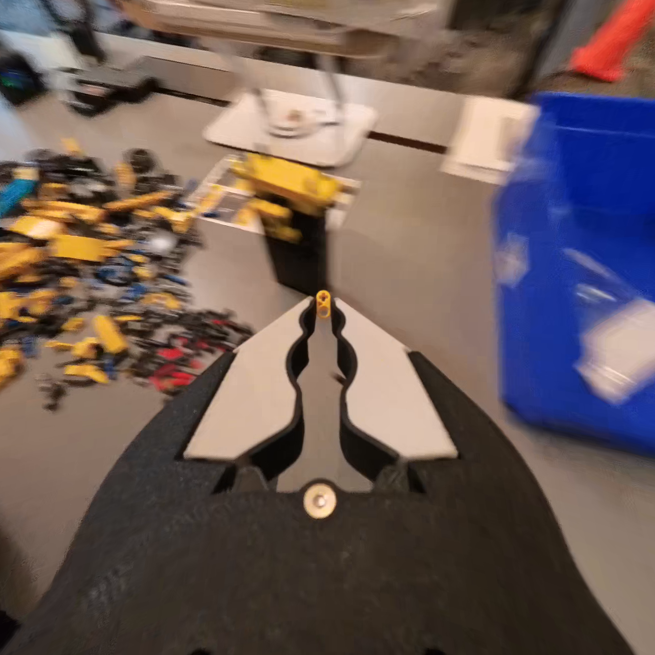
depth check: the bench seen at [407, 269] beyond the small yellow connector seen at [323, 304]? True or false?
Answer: True.
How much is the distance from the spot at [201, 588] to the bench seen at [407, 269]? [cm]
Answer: 29.1 cm.
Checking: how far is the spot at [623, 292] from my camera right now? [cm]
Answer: 26.8 cm.
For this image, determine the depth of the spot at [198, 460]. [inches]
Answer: 2.5 in.
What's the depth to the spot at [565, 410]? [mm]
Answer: 168 mm.
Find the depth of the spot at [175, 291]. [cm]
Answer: 28.0 cm.
